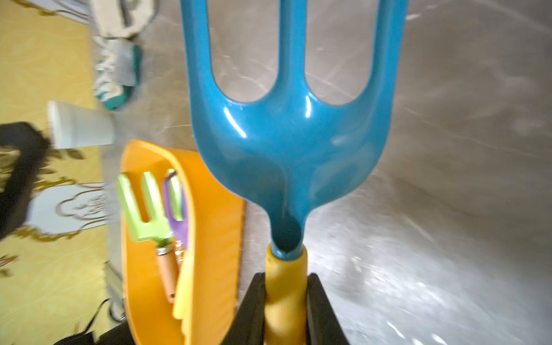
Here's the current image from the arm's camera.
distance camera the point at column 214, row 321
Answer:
roughly 0.189m
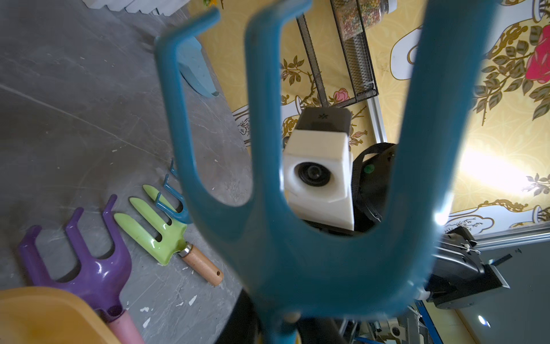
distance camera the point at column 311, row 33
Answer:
roughly 0.545m
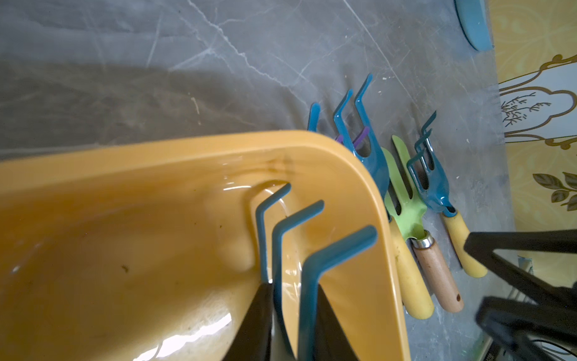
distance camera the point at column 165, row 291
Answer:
roughly 0.107m
